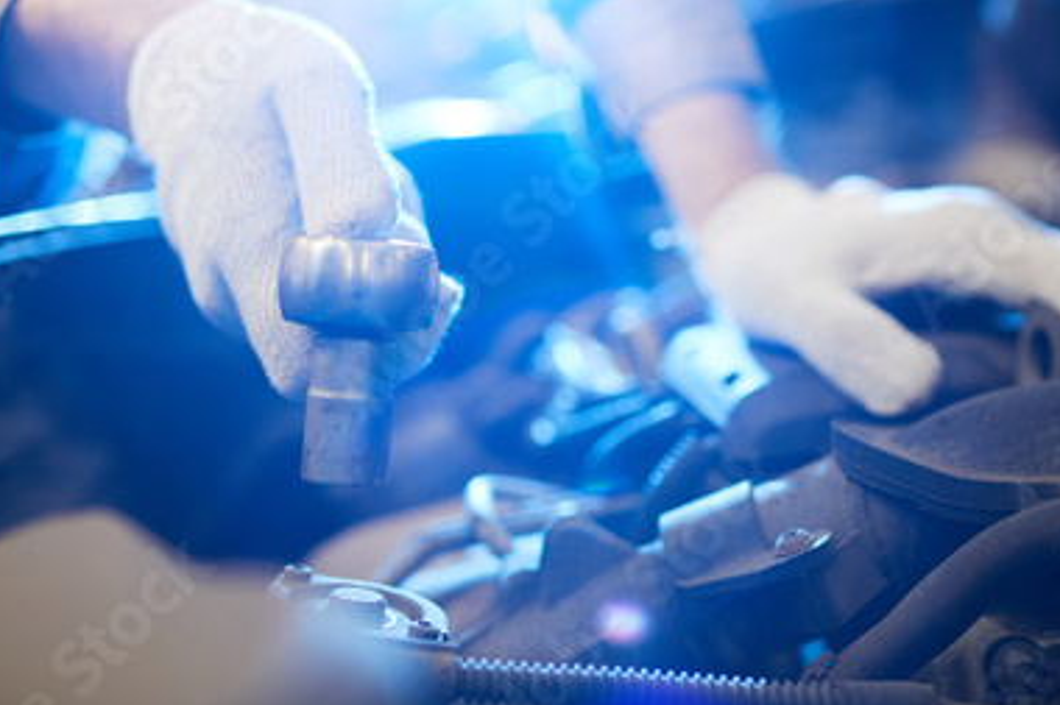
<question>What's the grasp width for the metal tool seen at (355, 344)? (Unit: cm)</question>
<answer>Best guess: 3.6 centimetres.</answer>
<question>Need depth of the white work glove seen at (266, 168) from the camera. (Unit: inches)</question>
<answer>I'd estimate 12.1 inches.</answer>
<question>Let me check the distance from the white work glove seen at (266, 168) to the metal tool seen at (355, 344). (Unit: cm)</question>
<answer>Around 8.2 centimetres.</answer>
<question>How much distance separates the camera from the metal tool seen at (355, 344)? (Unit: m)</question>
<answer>Depth: 0.259 metres.</answer>
